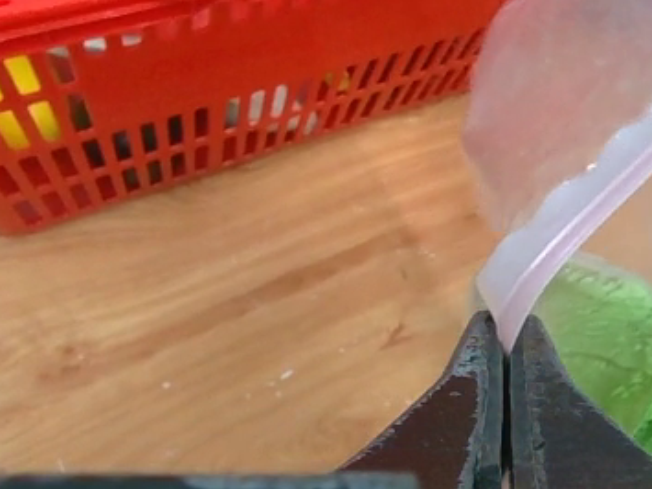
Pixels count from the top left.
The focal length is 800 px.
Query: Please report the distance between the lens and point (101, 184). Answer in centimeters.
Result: 51.2 cm
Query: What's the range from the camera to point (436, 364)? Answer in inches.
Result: 20.9 in
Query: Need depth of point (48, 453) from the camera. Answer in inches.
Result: 19.1 in
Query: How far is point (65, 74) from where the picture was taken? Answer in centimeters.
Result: 39.9 cm
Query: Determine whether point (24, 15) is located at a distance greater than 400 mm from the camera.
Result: no
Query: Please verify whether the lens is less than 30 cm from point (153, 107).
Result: no
